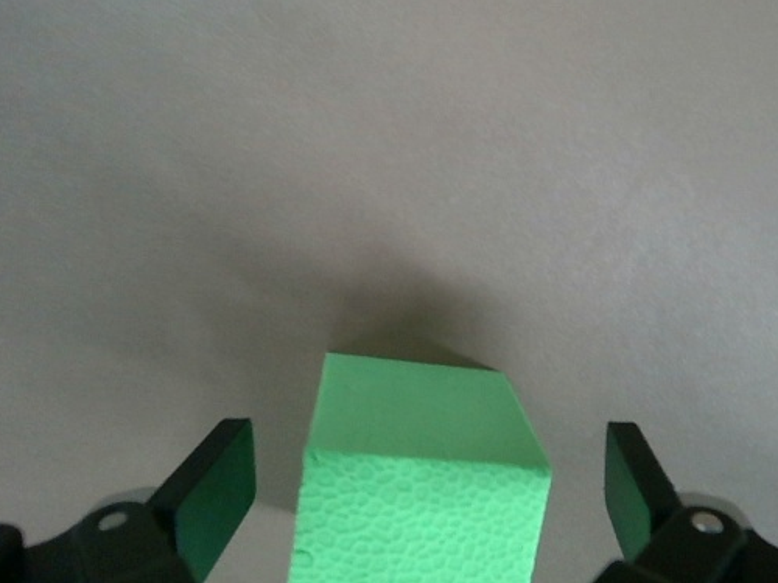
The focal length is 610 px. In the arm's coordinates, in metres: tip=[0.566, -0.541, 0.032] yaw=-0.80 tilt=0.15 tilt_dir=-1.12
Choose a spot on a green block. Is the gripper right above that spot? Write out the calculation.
Green block: pixel (422, 473)
Going straight down, the gripper lands at: (429, 456)
Gap right in the image ≈ -0.003 m
Gap up in the image ≈ 0.010 m (measured parallel to the ground, though from here the point appears below the landing spot)
Image right, in the arm's axes = (cos(yaw), sin(yaw)) = (cos(-0.80), sin(-0.80)) = (0.697, -0.717)
Image up, in the arm's axes = (-sin(yaw), cos(yaw)) = (0.717, 0.697)
Move = gap right * image right + gap up * image up = -0.003 * (0.697, -0.717) + 0.010 * (0.717, 0.697) = (0.005, 0.009) m
New position = tip + move = (0.566, -0.541) + (0.005, 0.009) = (0.571, -0.532) m
Distance to move = sqrt(0.005^2 + 0.009^2) = 0.010 m
Lined up (within 0.02 m)? 0.010 < 0.02, so yes
